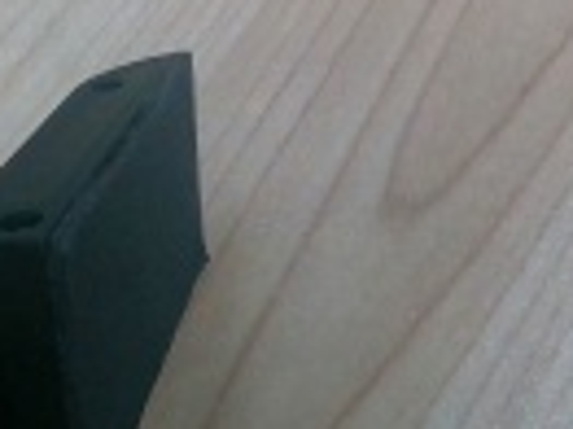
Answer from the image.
(1) the depth at point column 312, row 391? In cm, please. Roughly is fine. Return JSON.
Solution: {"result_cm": 10}
(2) distance camera point column 124, row 50
In cm, please. Roughly is fine. Return JSON.
Solution: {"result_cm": 12}
(3) From this vantage point, how far off is point column 199, row 343? In cm, please. Roughly is fine. Return JSON.
Solution: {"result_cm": 11}
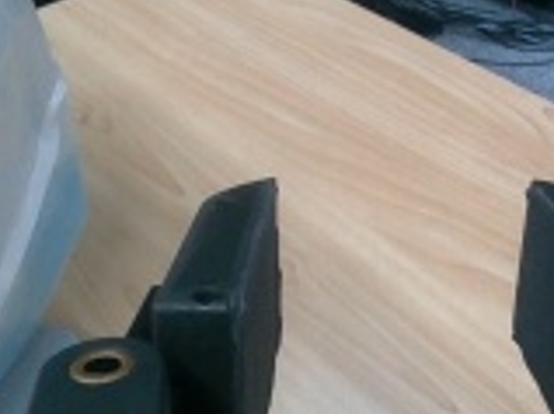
(4) the depth at point column 151, row 15? In cm, please. Roughly is fine. Return JSON.
Solution: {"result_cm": 53}
(5) distance camera point column 85, row 412
In cm, please. Roughly is fine. Return JSON.
Solution: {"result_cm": 6}
(6) From this vantage point, how far off is point column 8, row 401? In cm, please. Roughly is fine. Return JSON.
Solution: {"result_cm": 26}
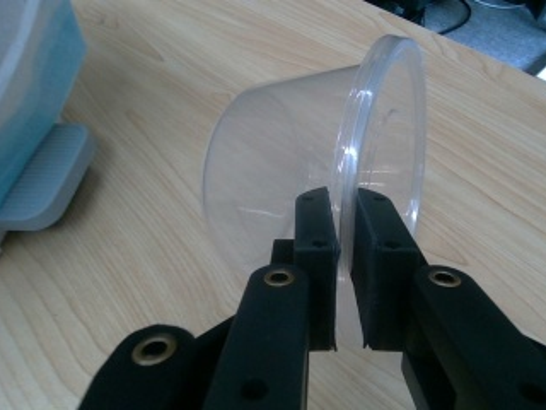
(7) the depth at point column 420, row 327? In cm, please. Roughly is fine. Return JSON.
Solution: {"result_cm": 7}
(8) distance camera point column 149, row 306
In cm, please. Roughly is fine. Return JSON.
Solution: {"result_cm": 19}
(9) From this vantage point, how far off is point column 220, row 46? In cm, please. Roughly is fine. Return JSON.
Solution: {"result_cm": 32}
